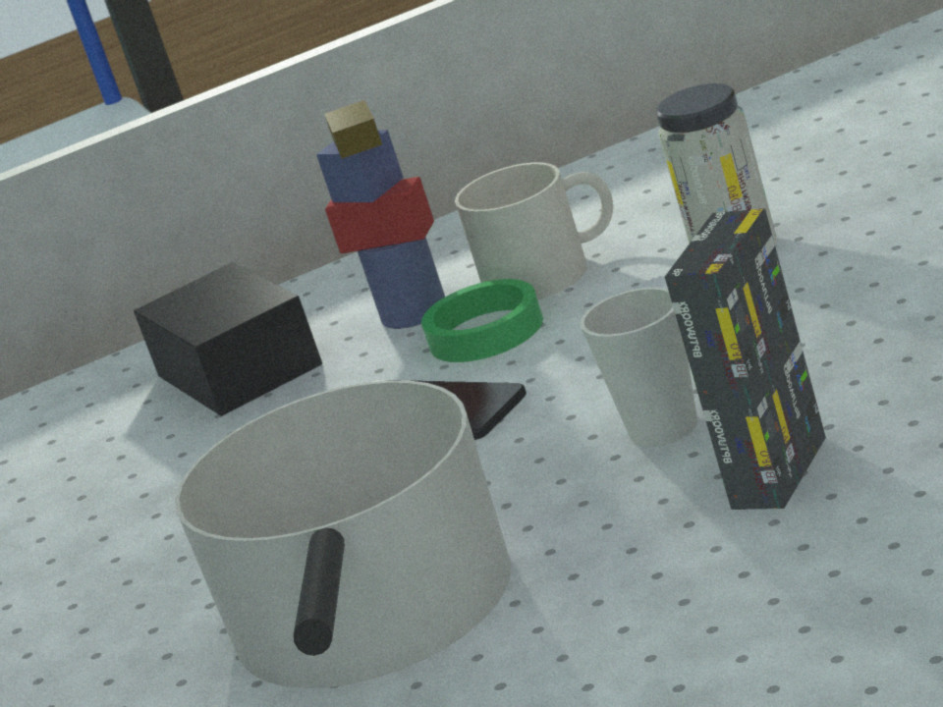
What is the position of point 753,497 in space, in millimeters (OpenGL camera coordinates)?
(185, -94, -1673)

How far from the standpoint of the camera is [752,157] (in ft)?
6.57

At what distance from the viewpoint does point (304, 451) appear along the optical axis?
1.77 metres

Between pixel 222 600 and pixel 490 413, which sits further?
pixel 490 413

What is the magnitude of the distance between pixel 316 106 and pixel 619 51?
299 mm

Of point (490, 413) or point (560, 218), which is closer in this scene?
point (490, 413)

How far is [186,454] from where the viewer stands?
2.02 meters

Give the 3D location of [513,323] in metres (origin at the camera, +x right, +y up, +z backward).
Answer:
(0.033, 0.024, -2.008)

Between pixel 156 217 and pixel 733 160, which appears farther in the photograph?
pixel 156 217

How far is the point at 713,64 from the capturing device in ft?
8.04

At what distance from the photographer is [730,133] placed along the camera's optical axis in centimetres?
197.6

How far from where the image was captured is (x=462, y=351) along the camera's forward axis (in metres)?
2.01

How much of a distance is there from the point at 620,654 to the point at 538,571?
0.14 metres

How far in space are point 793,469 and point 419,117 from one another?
0.79 metres

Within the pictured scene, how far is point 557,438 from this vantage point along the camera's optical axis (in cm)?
185.2

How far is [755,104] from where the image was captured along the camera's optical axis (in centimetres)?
233.4

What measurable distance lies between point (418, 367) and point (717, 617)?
1.708 ft
